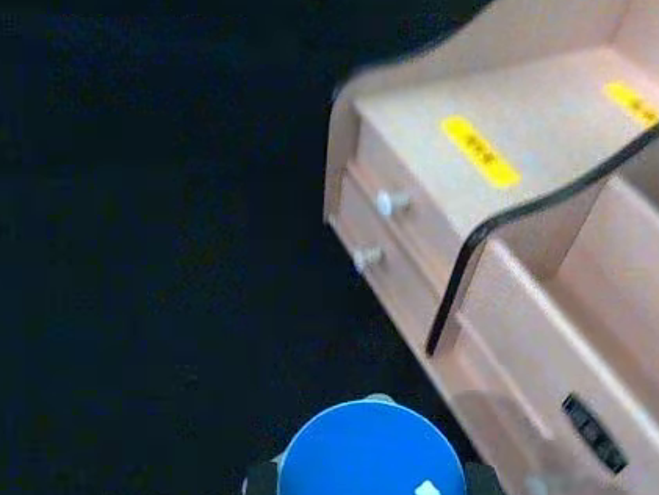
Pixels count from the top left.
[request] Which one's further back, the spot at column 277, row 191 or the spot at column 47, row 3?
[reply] the spot at column 47, row 3
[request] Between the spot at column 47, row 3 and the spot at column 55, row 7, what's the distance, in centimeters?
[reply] about 0.8 cm
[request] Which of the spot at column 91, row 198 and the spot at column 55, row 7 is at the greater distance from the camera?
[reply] the spot at column 55, row 7
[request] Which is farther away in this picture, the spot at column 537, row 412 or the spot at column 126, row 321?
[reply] the spot at column 126, row 321
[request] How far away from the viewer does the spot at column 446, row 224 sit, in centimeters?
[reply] about 26.0 cm
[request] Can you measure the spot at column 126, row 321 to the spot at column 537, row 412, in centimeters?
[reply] about 19.9 cm
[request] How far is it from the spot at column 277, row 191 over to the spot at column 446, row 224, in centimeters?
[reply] about 14.6 cm
